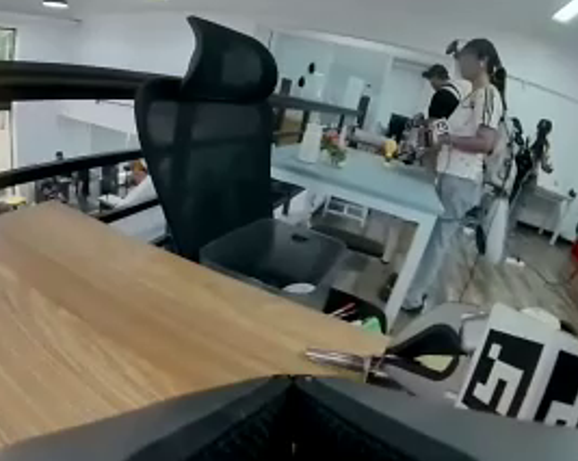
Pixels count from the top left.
Please compare the surface at (252, 53) and the surface at (379, 1) and say which is nearer to the camera.
The surface at (252, 53)
Looking at this photo, what's the depth of the surface at (156, 377)?
Approx. 298 millimeters
how far away is the surface at (553, 76) from the camera in this shot
Approx. 3901 millimeters
the surface at (202, 104) further than 300 millimeters from cam
Yes
What's the camera's distance to the surface at (395, 169)?
Approx. 1767 millimeters
What's the camera's distance to the surface at (306, 338)?
Approx. 402 millimeters
